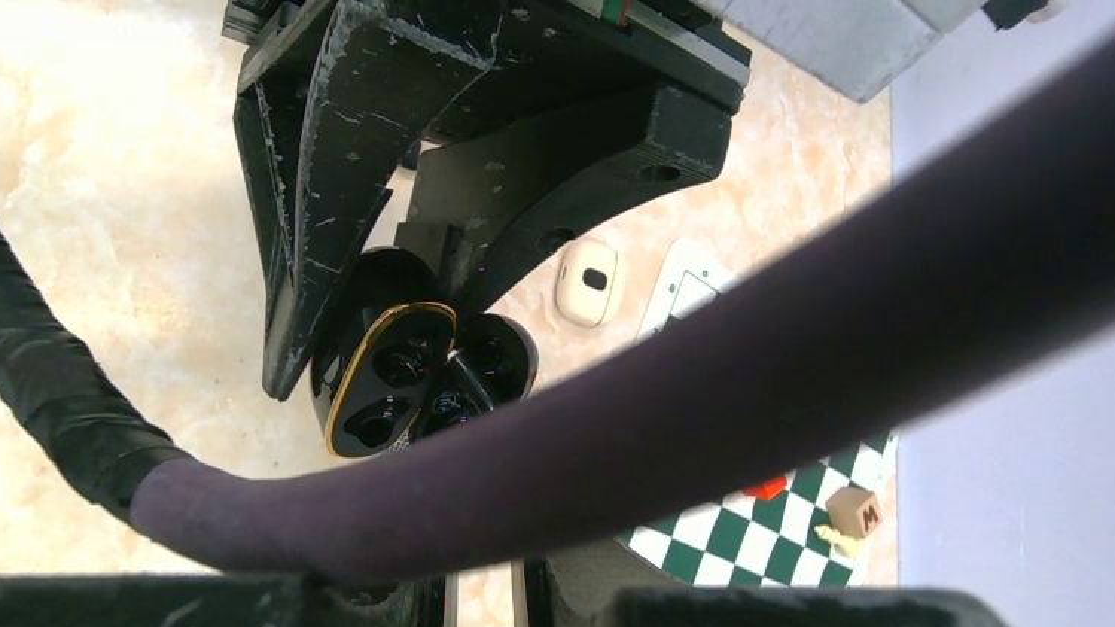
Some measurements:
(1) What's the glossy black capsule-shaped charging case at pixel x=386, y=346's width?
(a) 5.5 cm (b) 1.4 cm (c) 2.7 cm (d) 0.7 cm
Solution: (c)
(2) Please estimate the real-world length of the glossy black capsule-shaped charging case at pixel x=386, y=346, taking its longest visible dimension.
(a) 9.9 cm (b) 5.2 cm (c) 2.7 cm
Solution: (b)
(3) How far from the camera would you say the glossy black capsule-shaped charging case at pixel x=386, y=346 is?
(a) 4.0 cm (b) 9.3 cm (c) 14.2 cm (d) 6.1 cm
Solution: (c)
